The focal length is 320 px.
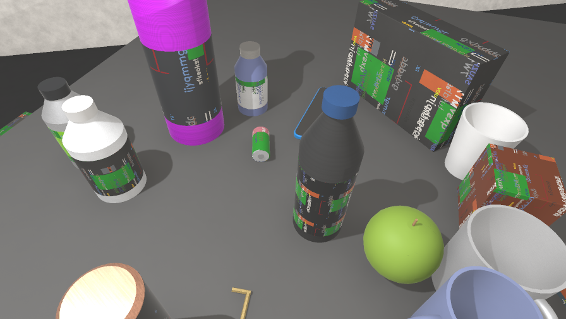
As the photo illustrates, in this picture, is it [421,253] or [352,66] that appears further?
[352,66]

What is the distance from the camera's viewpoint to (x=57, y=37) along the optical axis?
2.080 m

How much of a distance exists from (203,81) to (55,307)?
29.8 cm

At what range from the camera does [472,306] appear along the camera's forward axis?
0.298 meters

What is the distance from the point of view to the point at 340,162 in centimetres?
28.1

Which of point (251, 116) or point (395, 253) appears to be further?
point (251, 116)

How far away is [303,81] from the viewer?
612 millimetres

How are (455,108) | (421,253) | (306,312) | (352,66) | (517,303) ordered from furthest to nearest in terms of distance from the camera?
1. (352,66)
2. (455,108)
3. (306,312)
4. (421,253)
5. (517,303)

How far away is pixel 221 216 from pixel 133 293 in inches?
7.82

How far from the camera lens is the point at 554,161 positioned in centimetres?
36.1

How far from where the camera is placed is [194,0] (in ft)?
1.148

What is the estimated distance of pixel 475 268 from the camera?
0.259 metres

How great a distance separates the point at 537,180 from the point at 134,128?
544 millimetres

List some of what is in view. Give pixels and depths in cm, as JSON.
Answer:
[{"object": "battery", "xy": [261, 144], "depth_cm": 45.5}, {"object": "bottle", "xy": [102, 150], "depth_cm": 35.0}, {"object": "box", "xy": [513, 184], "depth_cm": 33.5}]

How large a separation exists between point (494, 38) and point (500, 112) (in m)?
0.455

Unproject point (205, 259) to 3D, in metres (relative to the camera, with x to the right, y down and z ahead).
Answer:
(-0.089, 0.114, 0.363)

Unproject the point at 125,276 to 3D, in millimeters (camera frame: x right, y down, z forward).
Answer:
(-106, 79, 212)

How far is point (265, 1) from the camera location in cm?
87.3
